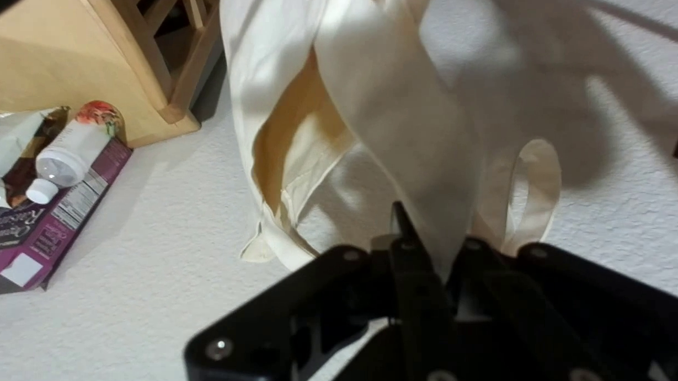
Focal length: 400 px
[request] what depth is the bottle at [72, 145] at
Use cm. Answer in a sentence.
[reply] Relative to the camera, the bottle at [72, 145] sits at a depth of 62.6 centimetres.
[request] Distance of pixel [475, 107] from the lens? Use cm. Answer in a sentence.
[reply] The z-distance from the camera to pixel [475, 107] is 54.8 centimetres.
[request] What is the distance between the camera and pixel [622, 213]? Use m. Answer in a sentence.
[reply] In camera coordinates, pixel [622, 213] has a depth of 0.384 metres.
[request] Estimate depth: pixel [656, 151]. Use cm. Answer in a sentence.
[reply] In camera coordinates, pixel [656, 151] has a depth of 41.6 centimetres.
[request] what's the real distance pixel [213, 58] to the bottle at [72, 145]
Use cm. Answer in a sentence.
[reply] The vector from pixel [213, 58] to the bottle at [72, 145] has a length of 35.7 centimetres.
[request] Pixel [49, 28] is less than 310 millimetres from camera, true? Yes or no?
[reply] No.
